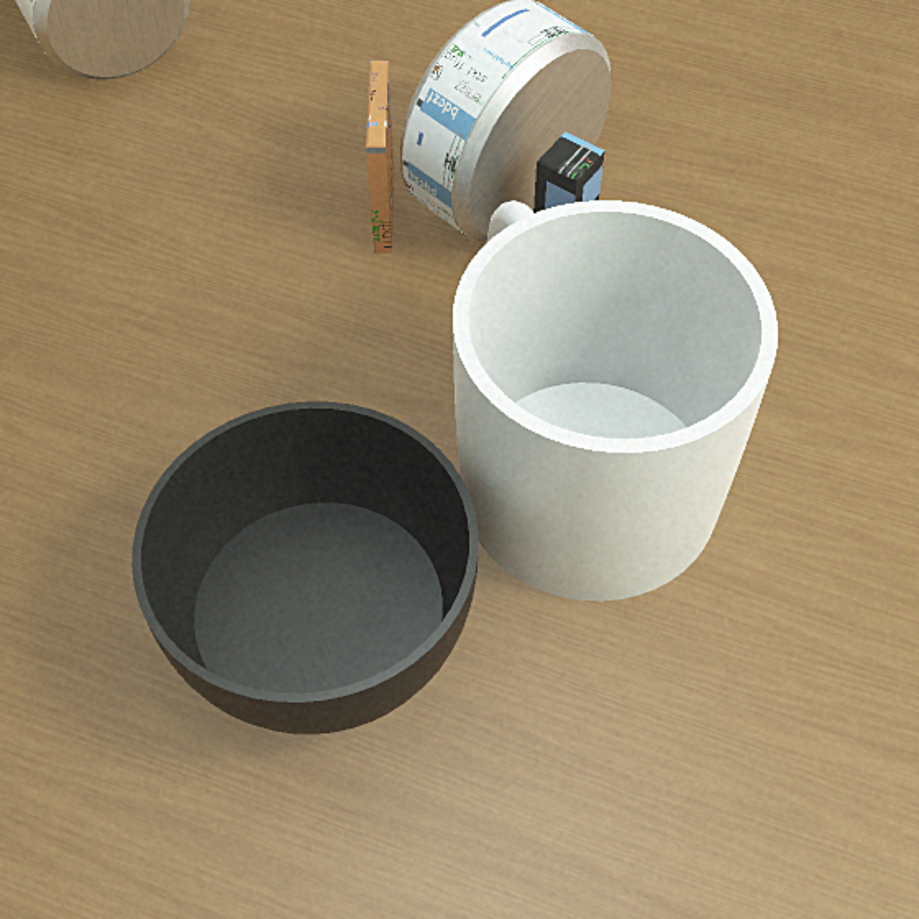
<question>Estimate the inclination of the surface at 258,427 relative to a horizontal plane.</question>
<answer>88 degrees</answer>
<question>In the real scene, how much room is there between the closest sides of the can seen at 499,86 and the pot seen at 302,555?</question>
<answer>10.1 centimetres</answer>
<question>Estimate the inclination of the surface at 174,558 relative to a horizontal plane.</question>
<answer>76 degrees</answer>
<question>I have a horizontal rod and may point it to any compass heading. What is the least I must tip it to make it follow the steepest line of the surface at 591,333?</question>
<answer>88 degrees</answer>
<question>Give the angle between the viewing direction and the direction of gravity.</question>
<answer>34 degrees</answer>
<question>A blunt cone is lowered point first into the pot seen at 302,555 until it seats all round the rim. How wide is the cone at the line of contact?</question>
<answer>9.6 centimetres</answer>
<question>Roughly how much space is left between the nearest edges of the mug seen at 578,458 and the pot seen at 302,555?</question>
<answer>0.7 centimetres</answer>
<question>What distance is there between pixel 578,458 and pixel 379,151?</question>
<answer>16.6 centimetres</answer>
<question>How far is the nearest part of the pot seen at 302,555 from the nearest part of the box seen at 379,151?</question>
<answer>10.8 centimetres</answer>
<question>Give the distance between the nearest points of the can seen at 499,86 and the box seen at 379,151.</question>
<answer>0.5 centimetres</answer>
